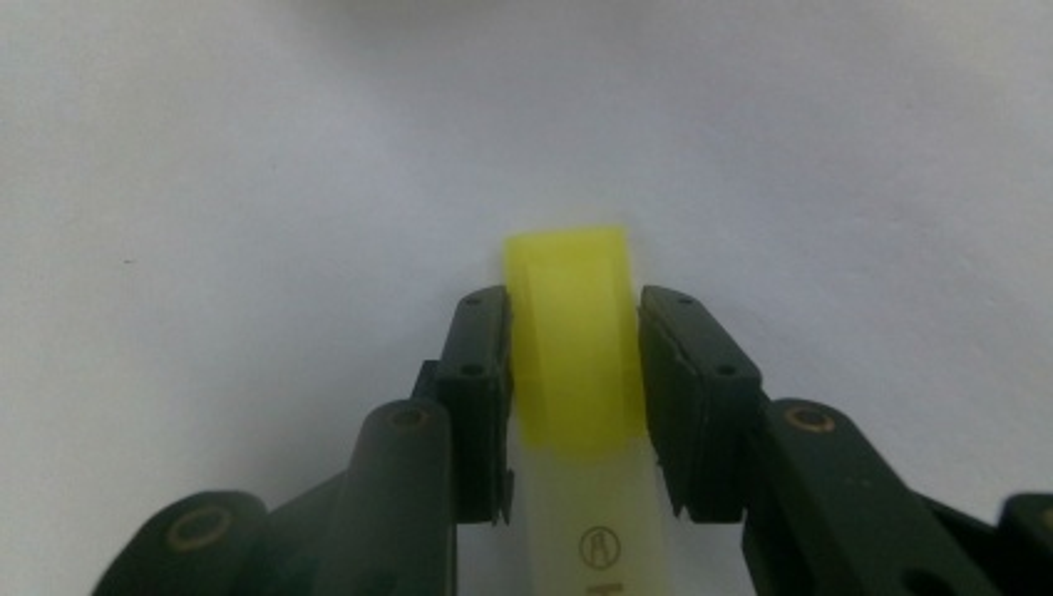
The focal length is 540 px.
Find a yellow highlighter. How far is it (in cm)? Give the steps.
Location: (587, 460)
Endpoints: (521, 423), (641, 408)
Span in pixels = √((641 − 521)² + (423 − 408)²) = 121 px
True span ≈ 2.1 cm
Distance from the camera = focal length × true span ÷ span in pixels = 540 × 2.1 ÷ 121 = 9.4 cm
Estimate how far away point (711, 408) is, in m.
0.07
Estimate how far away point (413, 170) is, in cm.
11.4
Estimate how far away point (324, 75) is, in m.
0.12
